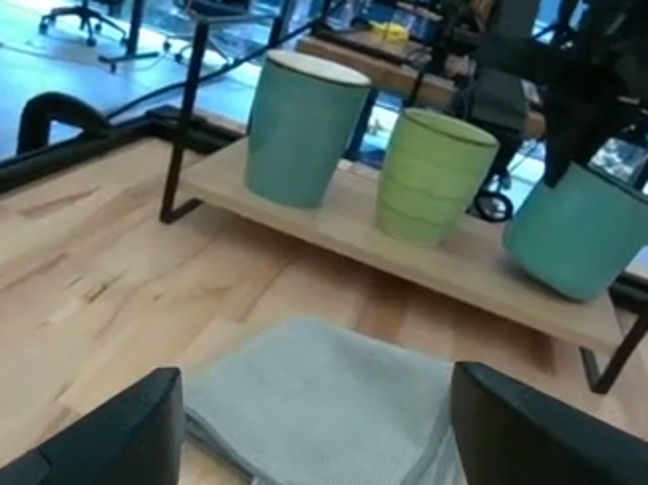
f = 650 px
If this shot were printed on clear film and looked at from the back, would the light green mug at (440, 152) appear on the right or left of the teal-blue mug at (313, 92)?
Left
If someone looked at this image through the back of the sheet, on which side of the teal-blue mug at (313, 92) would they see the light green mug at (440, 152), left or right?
Left
